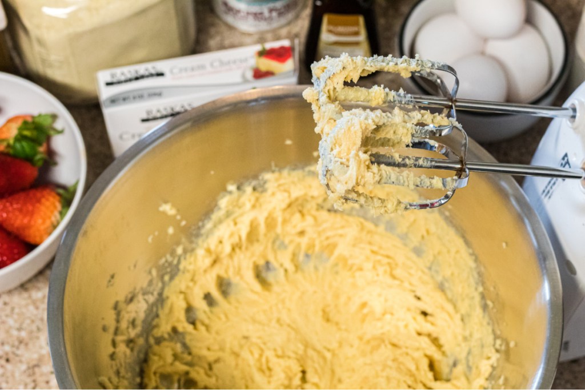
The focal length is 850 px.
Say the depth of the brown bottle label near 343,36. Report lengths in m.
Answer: 0.577
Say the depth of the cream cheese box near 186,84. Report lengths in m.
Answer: 0.550
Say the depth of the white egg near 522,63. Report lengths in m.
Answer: 0.551
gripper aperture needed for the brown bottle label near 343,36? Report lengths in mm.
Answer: 33
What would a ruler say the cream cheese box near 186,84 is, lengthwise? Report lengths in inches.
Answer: 5.2
